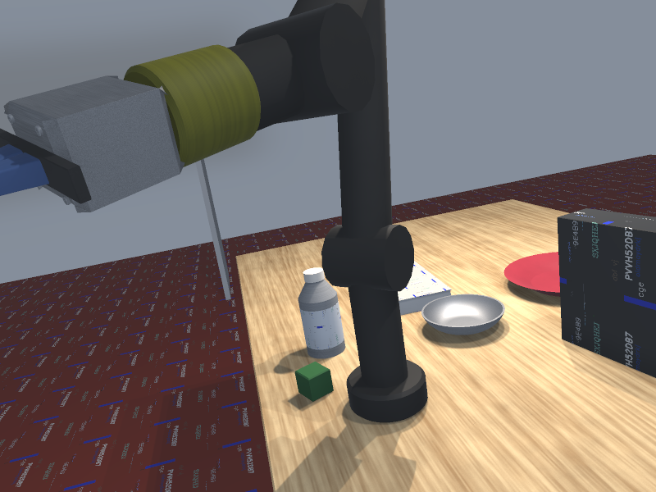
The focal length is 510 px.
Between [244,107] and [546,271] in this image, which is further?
[546,271]

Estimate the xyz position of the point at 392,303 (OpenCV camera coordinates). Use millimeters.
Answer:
(72, 64, 565)

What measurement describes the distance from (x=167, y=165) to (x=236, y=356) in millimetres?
2298

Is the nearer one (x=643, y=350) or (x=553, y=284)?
(x=643, y=350)

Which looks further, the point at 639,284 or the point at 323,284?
the point at 323,284

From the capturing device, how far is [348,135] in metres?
0.538

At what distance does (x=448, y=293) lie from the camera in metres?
0.867

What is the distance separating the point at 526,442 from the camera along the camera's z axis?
51.3 centimetres

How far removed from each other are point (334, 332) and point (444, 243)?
0.567 m

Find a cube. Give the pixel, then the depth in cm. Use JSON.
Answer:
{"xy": [314, 380], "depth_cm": 64.0}

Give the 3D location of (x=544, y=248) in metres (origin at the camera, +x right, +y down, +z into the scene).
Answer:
(0.461, 0.004, 1.077)

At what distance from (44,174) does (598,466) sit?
50.4 centimetres

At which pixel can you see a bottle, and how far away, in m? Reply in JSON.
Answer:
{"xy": [321, 316], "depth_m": 0.734}

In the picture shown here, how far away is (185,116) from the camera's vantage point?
27.8 centimetres

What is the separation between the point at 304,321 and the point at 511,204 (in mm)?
975

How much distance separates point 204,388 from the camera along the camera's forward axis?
2.219m

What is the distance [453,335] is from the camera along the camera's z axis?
0.758m

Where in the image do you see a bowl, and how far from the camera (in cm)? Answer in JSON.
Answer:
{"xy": [463, 313], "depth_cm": 81.4}

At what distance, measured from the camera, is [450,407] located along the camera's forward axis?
589 mm

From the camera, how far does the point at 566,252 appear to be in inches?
25.76
